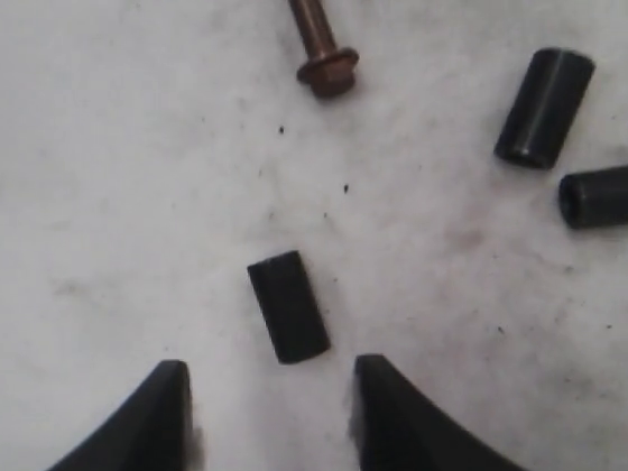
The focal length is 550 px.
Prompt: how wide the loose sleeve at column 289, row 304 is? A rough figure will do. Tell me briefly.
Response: Close to 2 cm.

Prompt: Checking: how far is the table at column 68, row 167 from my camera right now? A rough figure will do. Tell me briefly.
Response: About 19 cm.

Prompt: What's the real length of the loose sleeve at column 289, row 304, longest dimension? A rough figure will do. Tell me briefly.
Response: Roughly 3 cm at its longest.

